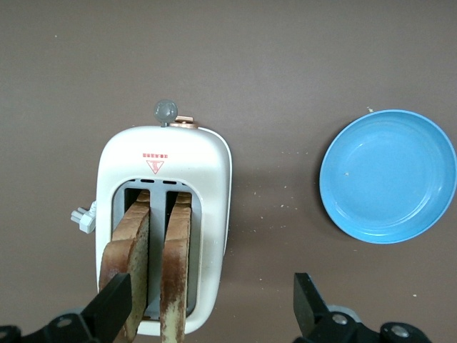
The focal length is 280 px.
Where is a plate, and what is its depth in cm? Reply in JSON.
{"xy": [388, 181], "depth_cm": 41.8}
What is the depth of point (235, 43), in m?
0.399
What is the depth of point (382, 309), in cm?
45.6
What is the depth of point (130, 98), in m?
0.412
